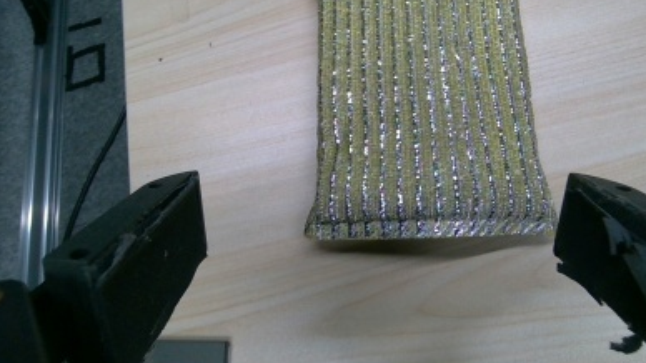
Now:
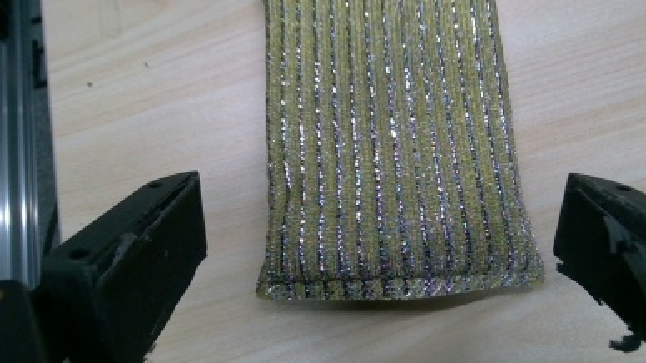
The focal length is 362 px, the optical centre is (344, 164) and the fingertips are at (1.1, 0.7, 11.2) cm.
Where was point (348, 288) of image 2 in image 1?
[386, 228]
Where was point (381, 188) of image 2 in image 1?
[418, 141]
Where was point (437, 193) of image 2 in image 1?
[466, 148]
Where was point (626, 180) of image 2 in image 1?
[631, 151]
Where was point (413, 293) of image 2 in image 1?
[443, 233]
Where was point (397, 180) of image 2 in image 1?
[432, 136]
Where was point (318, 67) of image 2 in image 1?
[365, 44]
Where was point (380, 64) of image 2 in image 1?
[418, 42]
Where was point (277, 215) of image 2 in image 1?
[327, 165]
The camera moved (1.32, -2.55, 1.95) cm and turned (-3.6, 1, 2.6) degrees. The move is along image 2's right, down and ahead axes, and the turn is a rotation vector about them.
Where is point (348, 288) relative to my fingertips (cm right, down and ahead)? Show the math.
In image 1: (386, 228)
Lens distortion: small
With the camera's turn undone = (386, 228) rotated by (3.6, -1, -2.6) degrees = (382, 203)
Parallax in y = 203 - 288 = -85 px
Pixels from centre = 203 - 164 = 39 px
Depth = (focal length * move down - pixels from centre * move ahead) / parallax = (362 * (-2.55) - 39 * 1.95) / (-85) = (-923.1 - 76.05) / (-85) = -999.15 / (-85) = 11.8 cm
Right of the camera = (x - centre x) * depth / focal length = (348 - 344) * 11.8 / 362 = 0.1 cm
Down from the camera = (y - centre y) * depth / focal length = (288 - 164) * 11.8 / 362 = 4.0 cm
From the fingertips = (right, down, depth) - fingertips = (0.1, 4.0, 11.8) - (1.1, 0.7, 11.2) = (-1.0, 3.3, 0.6) cm
Is that point where the fingertips would close? no
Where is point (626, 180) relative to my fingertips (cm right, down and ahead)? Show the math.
In image 1: (631, 151)
Lens distortion: small
With the camera's turn undone = (631, 151) rotated by (3.6, -1, -2.6) degrees = (621, 116)
Parallax in y = 116 - 180 = -64 px
Pixels from centre = 116 - 164 = -48 px
Depth = (focal length * move down - pixels from centre * move ahead) / parallax = (362 * (-2.55) - (-48) * 1.95) / (-64) = (-923.1 - (-93.6)) / (-64) = -829.5 / (-64) = 13.0 cm
Right of the camera ~ 10.3 cm
Down from the camera ~ 0.6 cm
From the fingertips = (right, down, depth) - fingertips = (10.3, 0.6, 13.0) - (1.1, 0.7, 11.2) = (9.2, -0.1, 1.8) cm
Is that point where the fingertips would close? no
